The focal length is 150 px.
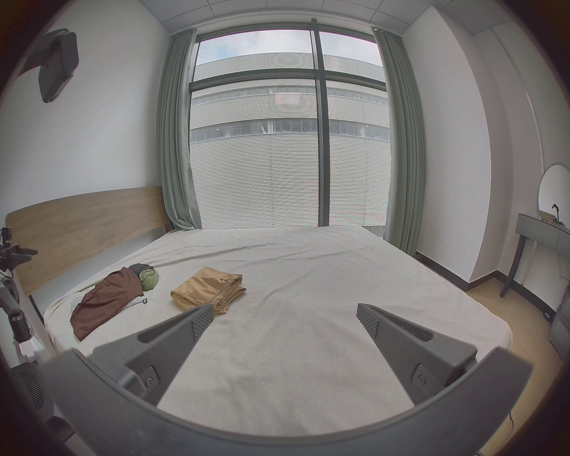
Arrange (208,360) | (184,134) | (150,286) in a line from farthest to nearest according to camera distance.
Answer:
1. (184,134)
2. (150,286)
3. (208,360)

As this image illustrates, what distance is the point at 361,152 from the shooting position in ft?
4.44

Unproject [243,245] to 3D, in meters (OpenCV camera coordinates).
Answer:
(-0.286, 0.121, 1.026)

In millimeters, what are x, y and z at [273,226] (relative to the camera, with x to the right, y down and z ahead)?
(-118, -13, 1613)

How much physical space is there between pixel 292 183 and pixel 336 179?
0.44 metres

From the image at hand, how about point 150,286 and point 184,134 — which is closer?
point 150,286

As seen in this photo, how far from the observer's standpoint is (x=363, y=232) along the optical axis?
4.163 feet

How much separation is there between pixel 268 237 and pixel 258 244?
0.18 metres

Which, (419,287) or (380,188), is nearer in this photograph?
(419,287)

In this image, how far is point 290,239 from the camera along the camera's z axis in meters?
1.16

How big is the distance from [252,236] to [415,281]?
112.1 cm

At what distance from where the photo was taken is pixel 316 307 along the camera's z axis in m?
0.47

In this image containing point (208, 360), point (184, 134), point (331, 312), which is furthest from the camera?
point (184, 134)

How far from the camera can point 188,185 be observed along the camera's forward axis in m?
1.35

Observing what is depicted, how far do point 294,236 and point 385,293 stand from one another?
0.79 m

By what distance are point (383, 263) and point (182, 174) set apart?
1768mm

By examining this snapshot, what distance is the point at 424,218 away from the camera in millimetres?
1331

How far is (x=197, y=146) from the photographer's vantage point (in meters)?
1.35

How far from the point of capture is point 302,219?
1.62 m

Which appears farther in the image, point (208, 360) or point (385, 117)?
point (385, 117)

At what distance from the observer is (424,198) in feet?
4.30

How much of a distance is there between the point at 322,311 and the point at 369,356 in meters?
0.20

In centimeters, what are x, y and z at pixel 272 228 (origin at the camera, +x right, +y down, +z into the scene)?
(-11.7, 0.8, 145.6)
